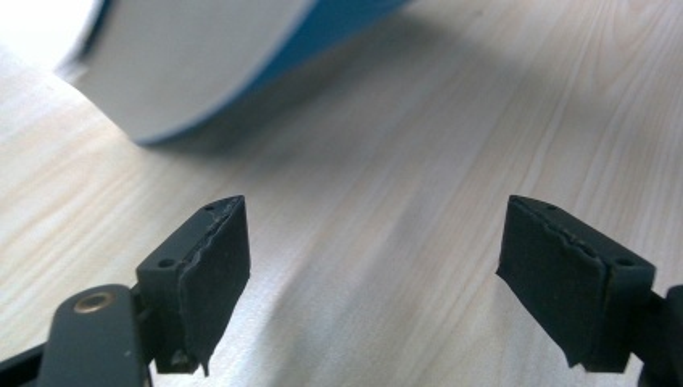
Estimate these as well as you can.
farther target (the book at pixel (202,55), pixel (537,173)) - pixel (537,173)
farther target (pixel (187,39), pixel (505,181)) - pixel (505,181)
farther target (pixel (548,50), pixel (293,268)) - pixel (548,50)
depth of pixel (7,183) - 157 mm
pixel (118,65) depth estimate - 140 mm
